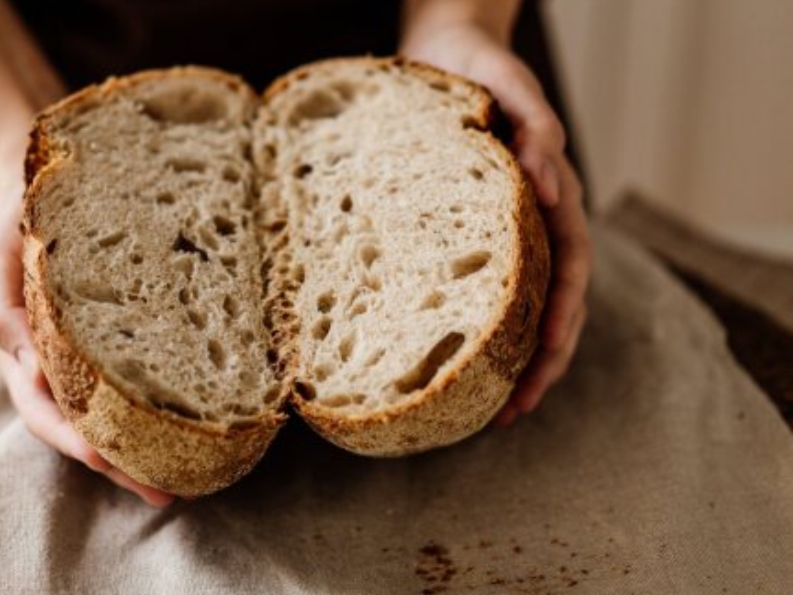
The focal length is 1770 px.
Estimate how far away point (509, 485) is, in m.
0.831
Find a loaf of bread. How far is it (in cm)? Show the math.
Pixel: (278, 263)
Endpoints: (24, 278), (546, 248)
Span in pixels = sqrt((546 - 24)^2 + (278 - 248)^2) = 523 px
Real span ≈ 24.0 cm
Depth = focal length * real span / span in pixels = 1770 * 24.0 / 523 = 81.2 cm
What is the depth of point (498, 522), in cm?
81.1
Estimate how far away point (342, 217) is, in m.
0.842
